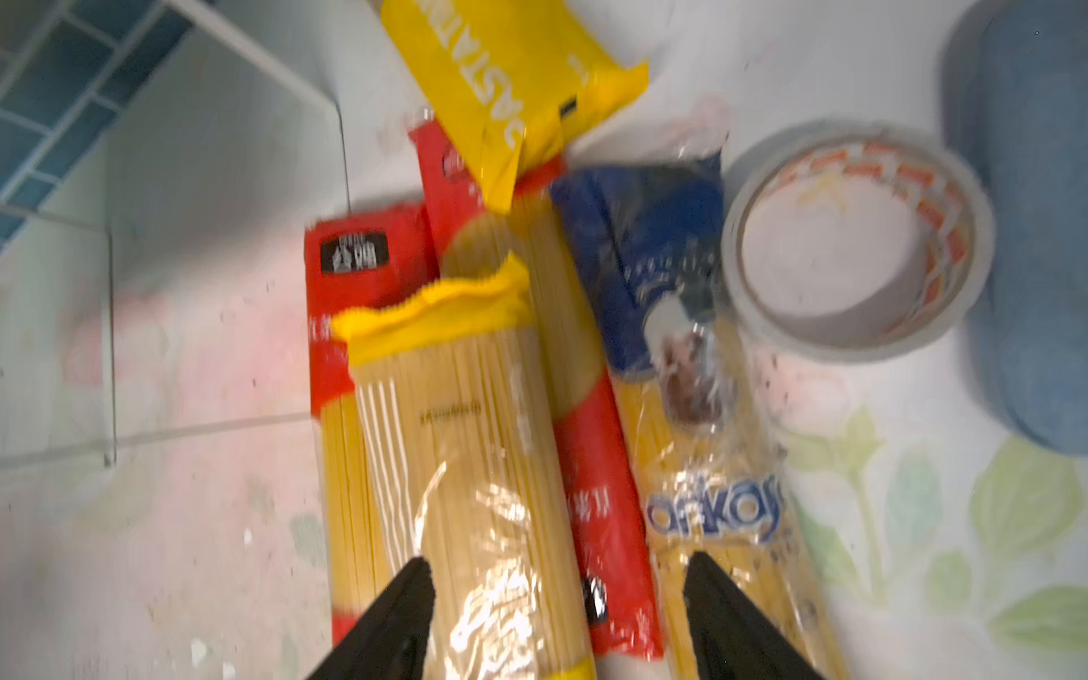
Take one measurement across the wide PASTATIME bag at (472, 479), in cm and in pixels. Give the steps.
True span ~ 8.0 cm
Edges: (375, 497), (559, 464)
Span in pixels = sqrt((559 - 375)**2 + (497 - 464)**2) = 187 px
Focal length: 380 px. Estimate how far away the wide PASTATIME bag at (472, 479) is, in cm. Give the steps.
Distance = focal length * true span / span in pixels = 380 * 8.0 / 187 = 16.3 cm
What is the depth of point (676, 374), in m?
0.16
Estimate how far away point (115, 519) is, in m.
0.35
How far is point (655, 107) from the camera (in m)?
0.21
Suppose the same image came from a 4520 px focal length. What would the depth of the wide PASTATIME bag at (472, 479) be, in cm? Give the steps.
Distance = focal length * true span / span in pixels = 4520 * 8.0 / 187 = 193.4 cm
